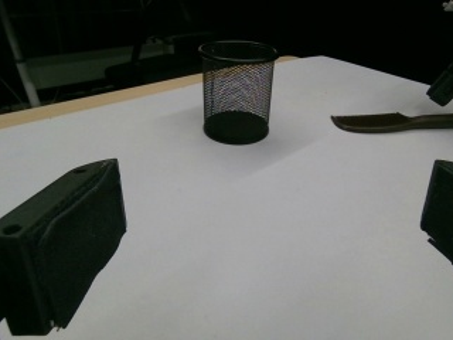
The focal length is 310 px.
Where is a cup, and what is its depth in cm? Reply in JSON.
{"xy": [231, 106], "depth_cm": 33.7}
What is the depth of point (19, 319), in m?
0.06
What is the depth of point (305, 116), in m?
0.44
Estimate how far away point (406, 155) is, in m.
0.37
